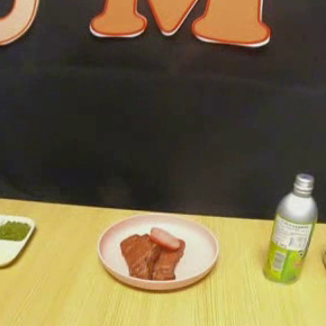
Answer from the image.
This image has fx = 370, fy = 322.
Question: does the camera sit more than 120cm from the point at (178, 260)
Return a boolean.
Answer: False

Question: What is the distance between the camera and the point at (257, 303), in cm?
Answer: About 51.0cm.

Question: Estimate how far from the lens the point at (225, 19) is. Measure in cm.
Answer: About 68.6cm.

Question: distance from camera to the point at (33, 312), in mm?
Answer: About 479mm.

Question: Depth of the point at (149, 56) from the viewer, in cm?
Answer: About 75.7cm.

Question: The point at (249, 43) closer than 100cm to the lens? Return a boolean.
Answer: True

